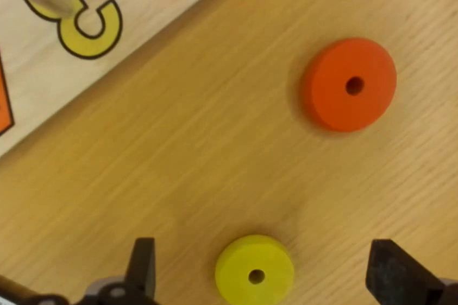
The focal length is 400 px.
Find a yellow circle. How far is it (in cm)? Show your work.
Position in the image: (255, 293)
Edges: (216, 287), (290, 259)
Span in pixels = √((290 − 216)² + (287 − 259)²) = 79 px
Physical span ≈ 3.6 cm
Depth = focal length × physical span / span in pixels = 400 × 3.6 / 79 = 18.2 cm
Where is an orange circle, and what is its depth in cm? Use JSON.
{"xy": [349, 85], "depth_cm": 16.4}
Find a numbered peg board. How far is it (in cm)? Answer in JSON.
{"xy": [23, 81], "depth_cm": 14.9}
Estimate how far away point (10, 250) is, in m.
0.182
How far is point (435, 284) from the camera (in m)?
0.124
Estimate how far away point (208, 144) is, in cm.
17.3
